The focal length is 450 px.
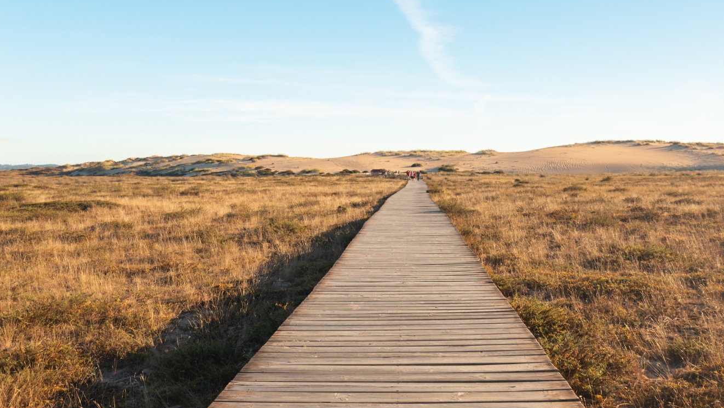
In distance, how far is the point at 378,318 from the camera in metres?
5.68

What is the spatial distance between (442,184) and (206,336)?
32559 millimetres

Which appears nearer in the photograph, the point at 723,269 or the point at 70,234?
the point at 723,269

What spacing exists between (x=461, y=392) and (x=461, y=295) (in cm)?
285

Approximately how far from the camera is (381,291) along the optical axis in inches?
271

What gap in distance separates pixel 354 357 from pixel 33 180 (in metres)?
71.6

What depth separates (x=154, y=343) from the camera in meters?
6.74

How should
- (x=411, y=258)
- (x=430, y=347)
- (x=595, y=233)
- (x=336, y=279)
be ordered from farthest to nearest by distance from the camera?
(x=595, y=233) → (x=411, y=258) → (x=336, y=279) → (x=430, y=347)

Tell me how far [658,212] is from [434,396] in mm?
16117

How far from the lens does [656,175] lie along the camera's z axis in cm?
5507

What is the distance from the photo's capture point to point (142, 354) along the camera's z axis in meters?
6.29

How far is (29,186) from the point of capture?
38.4 m

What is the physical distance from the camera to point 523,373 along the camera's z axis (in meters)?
3.94

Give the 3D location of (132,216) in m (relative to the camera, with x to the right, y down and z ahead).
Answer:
(-8.93, 0.44, 18.56)

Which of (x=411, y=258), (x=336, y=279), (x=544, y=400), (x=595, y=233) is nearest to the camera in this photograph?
(x=544, y=400)

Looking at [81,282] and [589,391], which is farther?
[81,282]

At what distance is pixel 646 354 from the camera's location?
223 inches

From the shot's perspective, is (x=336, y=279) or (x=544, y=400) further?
(x=336, y=279)

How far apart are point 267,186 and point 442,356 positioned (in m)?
35.0

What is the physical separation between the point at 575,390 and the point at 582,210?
47.4ft

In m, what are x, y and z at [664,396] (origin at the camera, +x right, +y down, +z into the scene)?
(3.15, 2.00, 4.62)

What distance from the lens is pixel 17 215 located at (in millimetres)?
18298

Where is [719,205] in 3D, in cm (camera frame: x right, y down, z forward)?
(1490, 7, 1781)
